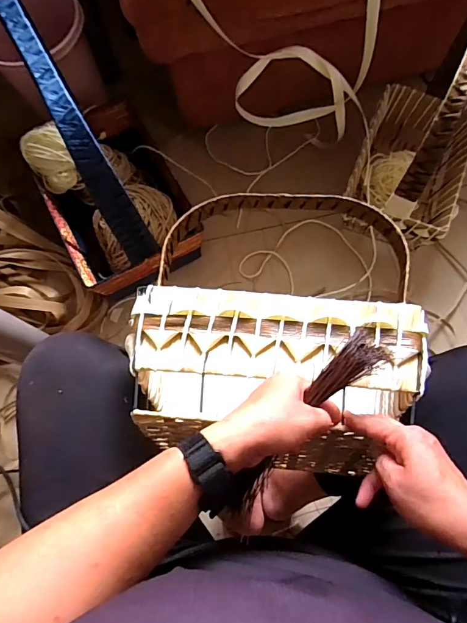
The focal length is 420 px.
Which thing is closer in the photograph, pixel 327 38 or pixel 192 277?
pixel 327 38

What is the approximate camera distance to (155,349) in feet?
1.51

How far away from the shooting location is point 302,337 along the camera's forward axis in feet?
1.50

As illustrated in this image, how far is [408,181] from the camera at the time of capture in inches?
29.89

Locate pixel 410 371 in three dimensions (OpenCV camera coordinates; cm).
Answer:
(19.0, 6.4, 43.8)

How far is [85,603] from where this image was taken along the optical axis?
271mm

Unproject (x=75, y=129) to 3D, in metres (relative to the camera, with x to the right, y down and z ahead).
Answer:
(-0.221, -0.256, 0.598)

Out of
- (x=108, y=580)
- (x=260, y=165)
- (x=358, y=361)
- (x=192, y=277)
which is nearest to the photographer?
(x=108, y=580)

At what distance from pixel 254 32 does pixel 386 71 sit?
58.5 centimetres

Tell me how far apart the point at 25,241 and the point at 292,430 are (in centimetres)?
93.7

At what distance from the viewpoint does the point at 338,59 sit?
2.649 feet

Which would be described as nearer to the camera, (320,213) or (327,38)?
(327,38)

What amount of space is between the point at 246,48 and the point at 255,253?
43.5cm

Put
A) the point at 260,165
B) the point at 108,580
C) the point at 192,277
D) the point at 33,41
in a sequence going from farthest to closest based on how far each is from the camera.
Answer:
the point at 260,165 → the point at 192,277 → the point at 33,41 → the point at 108,580

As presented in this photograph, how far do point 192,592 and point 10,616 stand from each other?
110 millimetres

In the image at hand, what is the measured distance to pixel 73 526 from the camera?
0.29 meters

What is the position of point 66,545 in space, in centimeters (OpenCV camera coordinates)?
(-11.0, 15.5, 27.8)

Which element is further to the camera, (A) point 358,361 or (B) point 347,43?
(B) point 347,43

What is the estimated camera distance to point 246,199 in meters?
0.72

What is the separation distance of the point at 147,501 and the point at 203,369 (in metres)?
0.17

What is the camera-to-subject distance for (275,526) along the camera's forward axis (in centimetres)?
82.6

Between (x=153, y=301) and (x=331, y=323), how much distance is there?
206 mm

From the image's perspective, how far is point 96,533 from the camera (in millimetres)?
286
